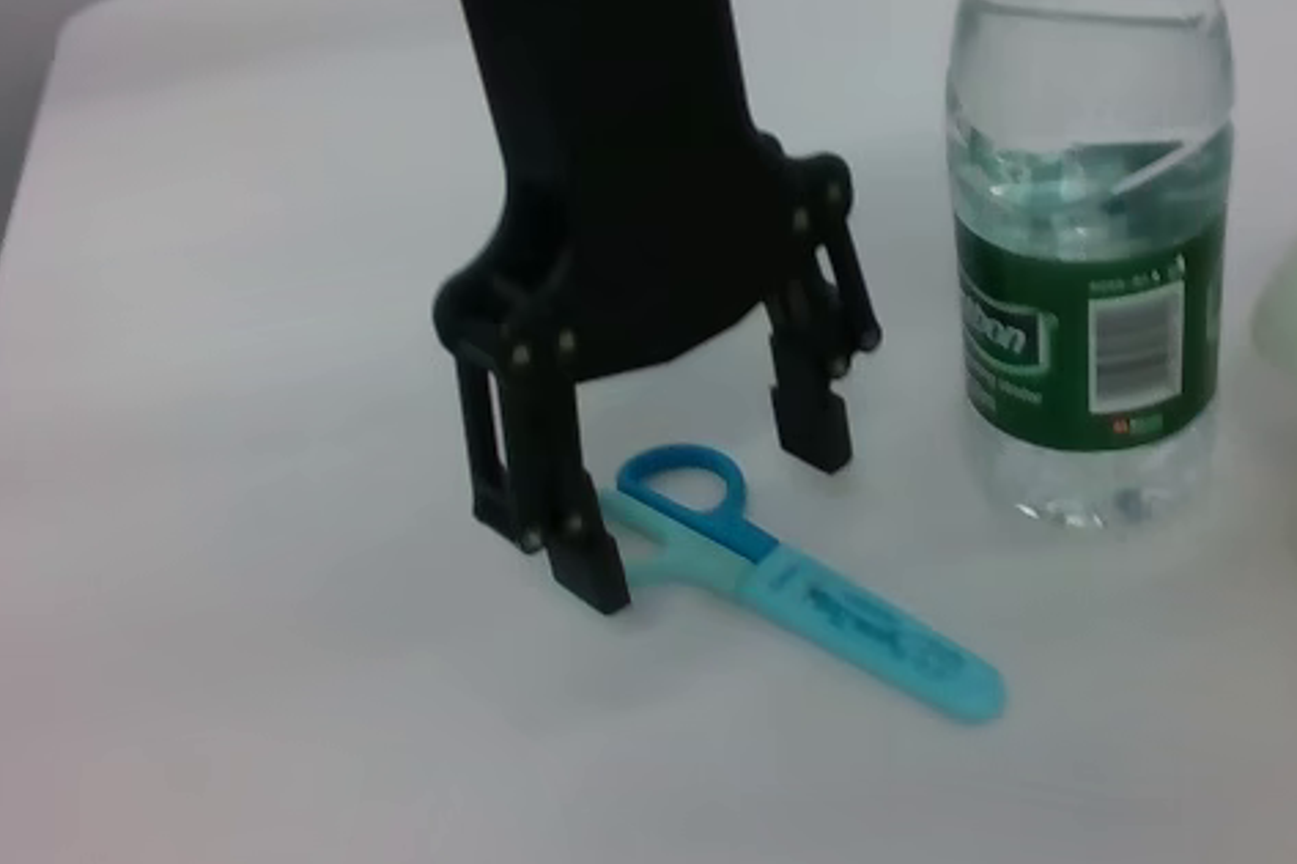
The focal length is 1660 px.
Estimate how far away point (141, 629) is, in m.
0.409
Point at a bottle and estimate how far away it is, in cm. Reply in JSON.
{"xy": [1089, 86], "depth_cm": 32.7}
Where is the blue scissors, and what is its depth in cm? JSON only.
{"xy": [711, 547], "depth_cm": 39.5}
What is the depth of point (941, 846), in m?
0.331
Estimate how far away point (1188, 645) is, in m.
0.364
